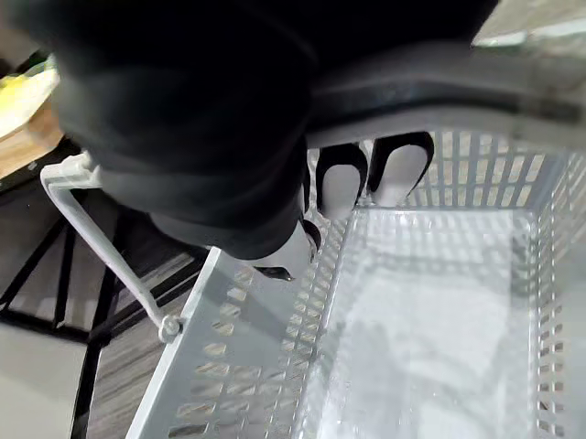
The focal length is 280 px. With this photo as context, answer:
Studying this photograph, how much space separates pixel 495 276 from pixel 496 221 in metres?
0.060

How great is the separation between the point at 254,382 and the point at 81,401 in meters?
1.116

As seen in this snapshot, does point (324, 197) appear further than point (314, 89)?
Yes

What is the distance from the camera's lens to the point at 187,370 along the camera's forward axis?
17.5 centimetres

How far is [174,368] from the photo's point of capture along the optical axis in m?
0.168

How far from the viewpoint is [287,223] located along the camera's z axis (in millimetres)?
81

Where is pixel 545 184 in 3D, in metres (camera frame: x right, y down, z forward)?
(0.235, -0.042, 0.247)

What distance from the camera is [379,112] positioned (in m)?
0.065

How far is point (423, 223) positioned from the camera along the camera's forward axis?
0.325 m

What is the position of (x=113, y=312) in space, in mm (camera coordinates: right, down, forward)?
(-751, 356, 1200)

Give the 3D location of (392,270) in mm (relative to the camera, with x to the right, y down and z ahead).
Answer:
(123, 46, 320)

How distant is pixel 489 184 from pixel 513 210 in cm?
4.3

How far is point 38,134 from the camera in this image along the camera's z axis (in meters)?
0.543

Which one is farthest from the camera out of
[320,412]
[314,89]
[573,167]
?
[320,412]

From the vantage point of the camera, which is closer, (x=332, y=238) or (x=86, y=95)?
(x=86, y=95)

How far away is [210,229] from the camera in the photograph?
0.220ft

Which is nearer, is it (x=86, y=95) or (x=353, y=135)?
(x=86, y=95)

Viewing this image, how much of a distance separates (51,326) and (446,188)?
129.8cm

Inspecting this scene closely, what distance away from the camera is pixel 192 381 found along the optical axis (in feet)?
0.586

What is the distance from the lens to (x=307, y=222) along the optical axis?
11.2 centimetres

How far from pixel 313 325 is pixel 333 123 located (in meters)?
0.292

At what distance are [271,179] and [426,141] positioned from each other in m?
0.055

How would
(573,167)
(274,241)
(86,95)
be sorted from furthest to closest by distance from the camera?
(573,167)
(274,241)
(86,95)
